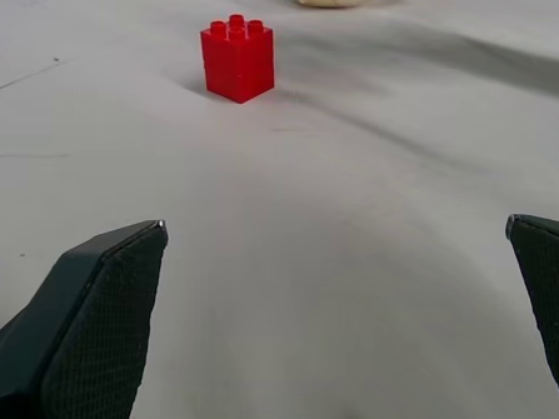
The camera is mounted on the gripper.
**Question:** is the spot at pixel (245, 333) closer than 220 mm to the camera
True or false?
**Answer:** True

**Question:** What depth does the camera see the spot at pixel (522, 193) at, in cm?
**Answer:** 21.8 cm.

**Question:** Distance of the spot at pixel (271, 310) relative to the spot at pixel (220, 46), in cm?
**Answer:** Around 17.2 cm.

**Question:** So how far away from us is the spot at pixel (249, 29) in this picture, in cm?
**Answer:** The spot at pixel (249, 29) sits about 28.0 cm away.

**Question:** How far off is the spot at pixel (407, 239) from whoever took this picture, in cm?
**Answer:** Around 19.5 cm.

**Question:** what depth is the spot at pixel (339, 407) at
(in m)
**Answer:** Approximately 0.139 m.

